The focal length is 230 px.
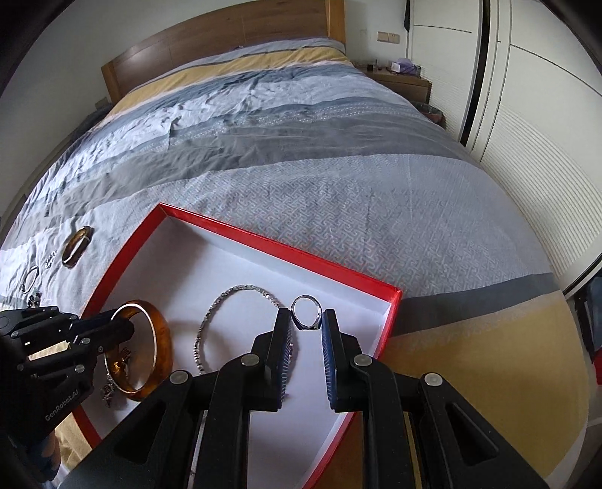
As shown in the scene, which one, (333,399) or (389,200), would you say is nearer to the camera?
(333,399)

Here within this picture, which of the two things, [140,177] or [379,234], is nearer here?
[379,234]

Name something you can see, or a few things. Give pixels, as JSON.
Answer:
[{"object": "wooden headboard", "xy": [225, 49]}, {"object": "small silver ring", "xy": [306, 312]}]

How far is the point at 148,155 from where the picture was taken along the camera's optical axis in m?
0.34

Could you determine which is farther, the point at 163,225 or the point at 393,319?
the point at 163,225

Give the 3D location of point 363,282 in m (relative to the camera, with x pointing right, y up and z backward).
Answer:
(0.030, -0.014, -0.121)

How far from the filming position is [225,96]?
53.0 centimetres

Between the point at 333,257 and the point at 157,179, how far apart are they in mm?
274

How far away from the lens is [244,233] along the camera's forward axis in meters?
0.14

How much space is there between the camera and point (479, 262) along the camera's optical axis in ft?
0.52

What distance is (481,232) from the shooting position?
0.583 ft

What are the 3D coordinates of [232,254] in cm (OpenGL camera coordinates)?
(-5.8, 0.2, -17.7)

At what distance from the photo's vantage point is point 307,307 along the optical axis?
0.493ft

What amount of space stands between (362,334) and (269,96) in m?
0.57

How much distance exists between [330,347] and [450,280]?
120mm

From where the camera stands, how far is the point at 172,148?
1.096ft

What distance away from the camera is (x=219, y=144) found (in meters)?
0.30

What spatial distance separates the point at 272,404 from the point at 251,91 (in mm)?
711
